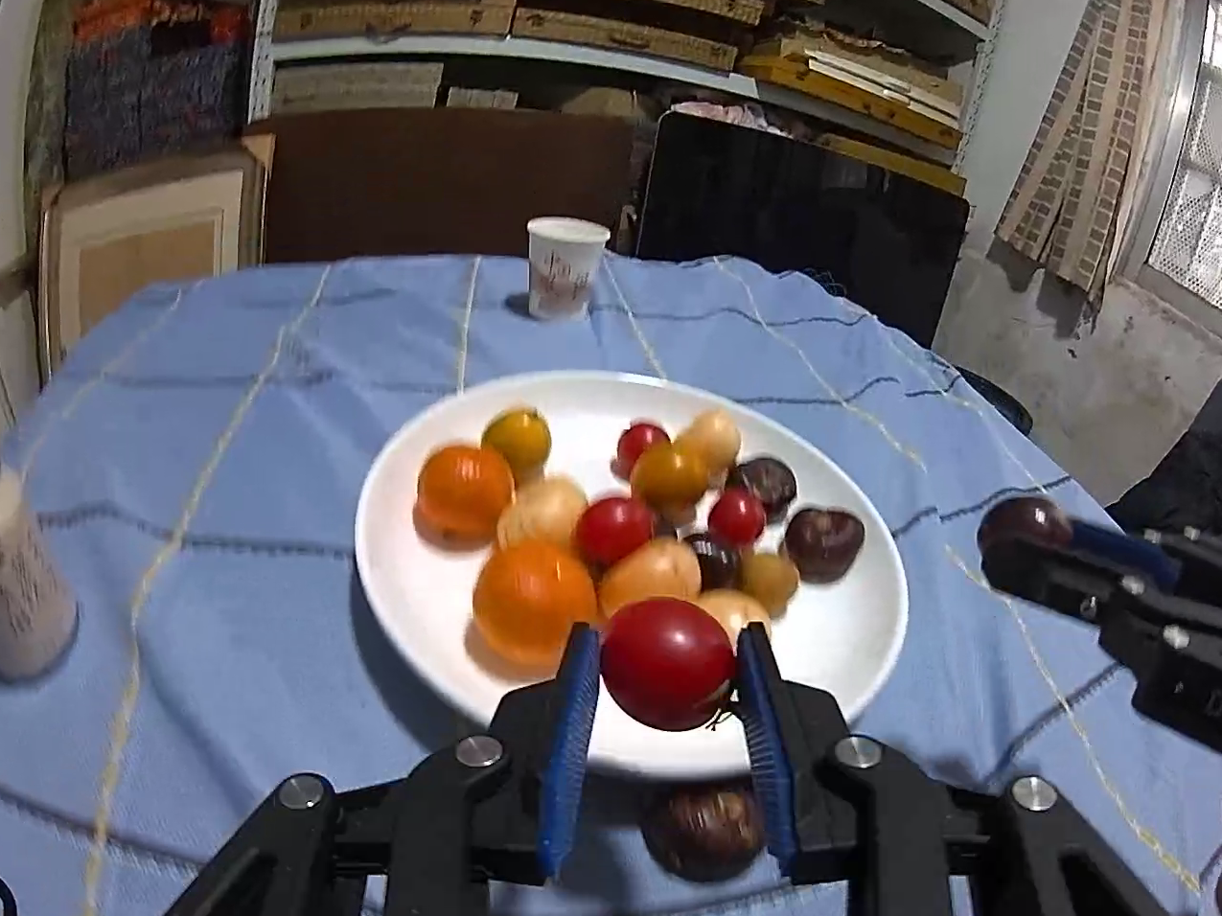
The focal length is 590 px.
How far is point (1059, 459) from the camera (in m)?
1.373
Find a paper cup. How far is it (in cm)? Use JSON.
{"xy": [564, 267], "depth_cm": 46.6}
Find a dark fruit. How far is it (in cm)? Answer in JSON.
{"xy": [703, 828], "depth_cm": 16.9}
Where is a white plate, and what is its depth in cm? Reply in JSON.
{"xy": [856, 631], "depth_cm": 25.5}
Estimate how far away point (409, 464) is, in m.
0.265
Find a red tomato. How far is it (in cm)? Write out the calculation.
Position in the image: (669, 675)
Endpoints: (668, 597), (668, 731)
Size in pixels = 731 - 597 = 134 px
Real size ~ 2.8 cm
Distance = focal length * real size / size in pixels = 590 * 2.8 / 134 = 12.3 cm
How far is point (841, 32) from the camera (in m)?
1.245
